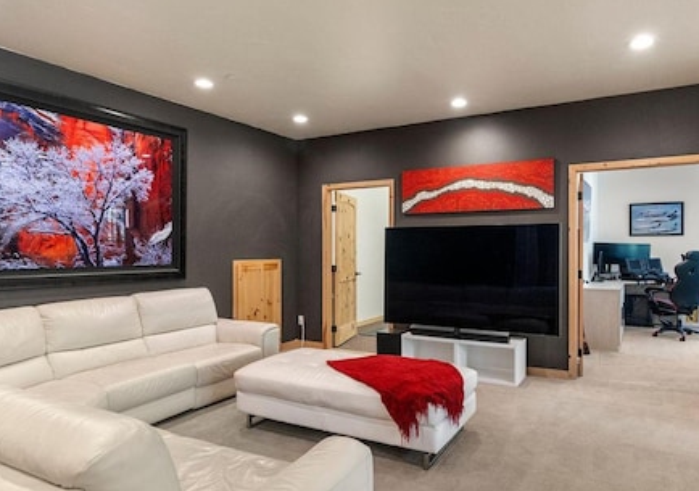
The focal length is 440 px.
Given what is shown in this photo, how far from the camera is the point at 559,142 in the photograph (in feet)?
13.4

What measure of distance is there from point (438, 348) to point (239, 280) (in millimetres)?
2330

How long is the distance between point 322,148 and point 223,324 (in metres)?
2.52

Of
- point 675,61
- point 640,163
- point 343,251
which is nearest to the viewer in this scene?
point 675,61

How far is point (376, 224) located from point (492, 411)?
4.36m

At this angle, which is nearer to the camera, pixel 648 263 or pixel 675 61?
pixel 675 61

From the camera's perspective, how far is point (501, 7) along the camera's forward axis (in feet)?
8.27

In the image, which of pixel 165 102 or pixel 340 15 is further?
pixel 165 102

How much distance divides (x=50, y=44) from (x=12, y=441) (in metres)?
3.15

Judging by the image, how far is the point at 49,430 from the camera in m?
1.09

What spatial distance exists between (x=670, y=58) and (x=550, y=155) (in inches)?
49.9

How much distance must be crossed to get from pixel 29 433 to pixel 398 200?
4238mm

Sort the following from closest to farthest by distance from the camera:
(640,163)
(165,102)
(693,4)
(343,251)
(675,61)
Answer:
1. (693,4)
2. (675,61)
3. (640,163)
4. (165,102)
5. (343,251)

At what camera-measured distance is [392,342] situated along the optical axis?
4486mm

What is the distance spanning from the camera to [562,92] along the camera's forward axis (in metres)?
3.79

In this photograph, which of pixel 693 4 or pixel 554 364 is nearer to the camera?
pixel 693 4

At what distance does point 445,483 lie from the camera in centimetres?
224

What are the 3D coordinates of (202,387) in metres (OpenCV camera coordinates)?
(-1.11, 1.10, 3.49)

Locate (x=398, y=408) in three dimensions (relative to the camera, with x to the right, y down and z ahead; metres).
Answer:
(0.28, 0.91, 2.39)

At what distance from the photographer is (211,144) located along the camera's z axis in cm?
488

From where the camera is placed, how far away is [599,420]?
2941 millimetres

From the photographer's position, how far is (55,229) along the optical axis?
3680 mm

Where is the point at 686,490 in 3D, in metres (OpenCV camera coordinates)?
(1.74, 1.27, 2.01)
